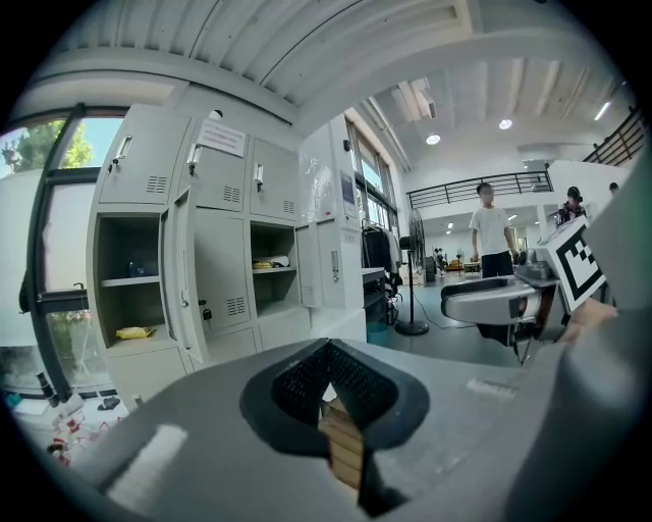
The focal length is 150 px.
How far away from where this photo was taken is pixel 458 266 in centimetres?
470.0

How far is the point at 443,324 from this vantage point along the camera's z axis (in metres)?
1.562

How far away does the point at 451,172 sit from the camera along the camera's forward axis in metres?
4.093

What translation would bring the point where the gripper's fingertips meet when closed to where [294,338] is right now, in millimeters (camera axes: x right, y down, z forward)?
(-173, 332, 612)

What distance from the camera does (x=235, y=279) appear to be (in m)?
0.535

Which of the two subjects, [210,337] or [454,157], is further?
[454,157]

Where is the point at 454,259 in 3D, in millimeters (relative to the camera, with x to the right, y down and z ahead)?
(4800, -130, 4838)

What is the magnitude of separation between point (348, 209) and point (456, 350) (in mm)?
2013

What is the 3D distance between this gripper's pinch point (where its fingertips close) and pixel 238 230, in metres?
0.600

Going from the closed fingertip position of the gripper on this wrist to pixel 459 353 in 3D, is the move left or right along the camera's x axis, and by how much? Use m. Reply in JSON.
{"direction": "right", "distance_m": 1.144}

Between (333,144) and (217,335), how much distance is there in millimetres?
2472

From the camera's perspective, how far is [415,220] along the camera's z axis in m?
1.488

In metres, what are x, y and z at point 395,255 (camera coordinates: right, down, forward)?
(1.159, -0.128, 2.487)

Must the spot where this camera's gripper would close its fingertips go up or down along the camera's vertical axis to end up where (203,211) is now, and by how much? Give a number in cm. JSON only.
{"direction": "up", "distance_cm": 23.8}

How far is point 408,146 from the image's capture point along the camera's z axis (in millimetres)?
4538

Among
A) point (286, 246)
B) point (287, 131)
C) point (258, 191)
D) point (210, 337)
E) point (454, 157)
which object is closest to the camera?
point (210, 337)

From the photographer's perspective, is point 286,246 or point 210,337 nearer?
point 210,337

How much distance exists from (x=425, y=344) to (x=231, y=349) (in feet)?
5.302

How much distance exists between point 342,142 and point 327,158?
2.364ft

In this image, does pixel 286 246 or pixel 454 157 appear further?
pixel 454 157

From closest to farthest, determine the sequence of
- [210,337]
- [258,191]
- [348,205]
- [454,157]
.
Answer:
[210,337], [258,191], [348,205], [454,157]

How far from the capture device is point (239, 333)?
1.706 feet

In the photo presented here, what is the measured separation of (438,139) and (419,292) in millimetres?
5226

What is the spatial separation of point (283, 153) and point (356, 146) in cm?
328.0

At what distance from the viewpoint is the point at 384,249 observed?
234.7 centimetres

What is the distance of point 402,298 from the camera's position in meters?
2.983

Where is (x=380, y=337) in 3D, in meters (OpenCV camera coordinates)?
(0.442, 0.629, 1.175)
